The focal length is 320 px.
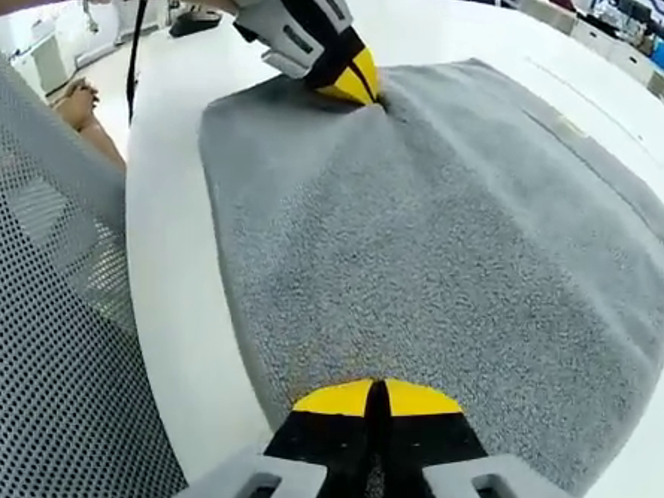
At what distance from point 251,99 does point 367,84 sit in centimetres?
10.1

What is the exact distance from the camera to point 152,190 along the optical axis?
189 millimetres

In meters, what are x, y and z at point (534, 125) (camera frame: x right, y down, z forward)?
(0.188, -0.117, 0.236)

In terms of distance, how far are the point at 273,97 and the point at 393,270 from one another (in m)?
0.188

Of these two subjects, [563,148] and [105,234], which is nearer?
[105,234]

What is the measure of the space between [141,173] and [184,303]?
12.1cm

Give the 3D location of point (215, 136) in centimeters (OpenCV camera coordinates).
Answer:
(-9.0, -8.4, 21.8)

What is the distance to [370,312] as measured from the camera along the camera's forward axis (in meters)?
0.137

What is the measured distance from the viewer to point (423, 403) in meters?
0.087

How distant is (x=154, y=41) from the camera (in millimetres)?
422

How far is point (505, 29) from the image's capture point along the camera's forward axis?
1.610 ft

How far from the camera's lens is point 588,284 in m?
0.139

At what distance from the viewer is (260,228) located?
166 millimetres

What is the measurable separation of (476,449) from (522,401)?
0.242 feet

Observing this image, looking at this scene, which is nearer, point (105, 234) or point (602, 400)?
point (602, 400)

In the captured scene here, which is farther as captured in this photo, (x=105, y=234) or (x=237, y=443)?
(x=105, y=234)

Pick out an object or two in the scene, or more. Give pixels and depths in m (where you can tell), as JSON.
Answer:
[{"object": "grey mesh chair", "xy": [8, 281]}, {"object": "towel", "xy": [470, 236], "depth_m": 0.160}]

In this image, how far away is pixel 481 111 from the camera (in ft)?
0.793
